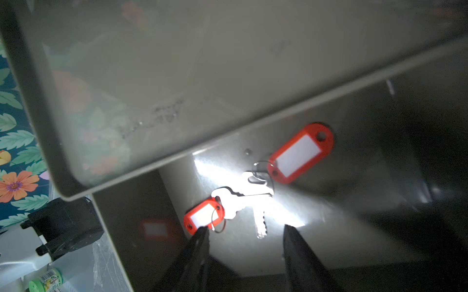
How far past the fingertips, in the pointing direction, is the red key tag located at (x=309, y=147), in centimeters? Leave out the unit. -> 3.4
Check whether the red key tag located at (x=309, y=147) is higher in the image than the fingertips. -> yes
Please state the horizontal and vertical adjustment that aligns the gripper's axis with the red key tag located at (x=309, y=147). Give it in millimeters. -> 45 to the right, 36 up
